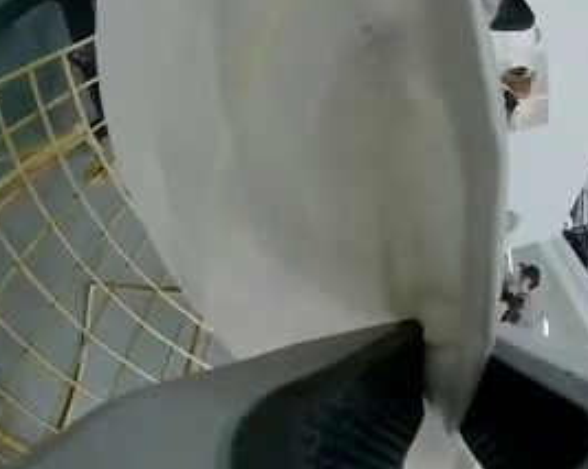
Operator: Tell me the distance from the viewpoint to the point at (512, 67). I need it in m. Round it.
Robot: Estimated at 1.9 m.
Operator: Is the point at (582, 291) farther from the camera than the point at (536, 102), or is it the other way around?
Robot: I'd go with the point at (582, 291).
Operator: Compared to the point at (545, 95), how much farther from the lens is the point at (575, 245), in m? Round it.
Robot: The point at (575, 245) is farther by 2.3 m.
Operator: Which is closest to the camera between the point at (582, 287) and the point at (547, 150)?
Robot: Should be the point at (547, 150).
Operator: For the log: distance between the point at (582, 291) and the point at (545, 95), in m? Round it.
Robot: It comes to 3.5 m.
Operator: Distance from the point at (582, 287) to the point at (547, 150), in m? Round it.
Robot: The distance is about 2.9 m.
Operator: need distance the point at (512, 67) to the point at (536, 102)
I need it in m. Round it.
Robot: About 0.4 m.
